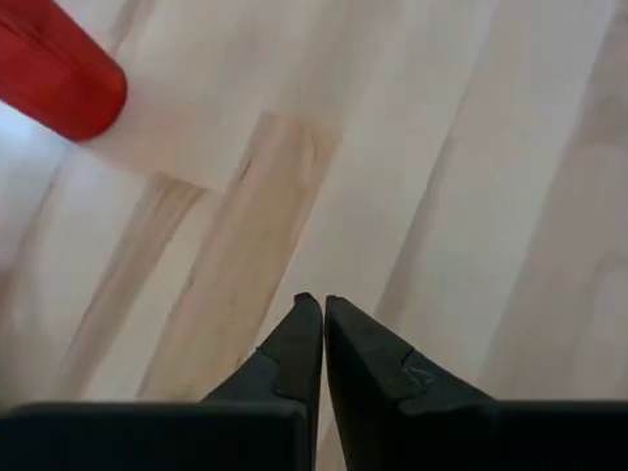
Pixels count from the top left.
please estimate depth for the point at (491, 313)
Roughly 7.0 inches from the viewpoint.
Is the point at (206, 175) nearer than 20 inches to the camera or not? True or false?
True
what's the real distance the point at (440, 43) to the point at (52, 113)
It's about 7.5 inches.
The point at (440, 43) is how far from the camera?
Depth: 8.0 inches.
quick q: the point at (397, 64) farther from cam than the point at (559, 414)? True or false?
True
What's the depth to the point at (157, 241)?
Estimated at 8.1 inches.
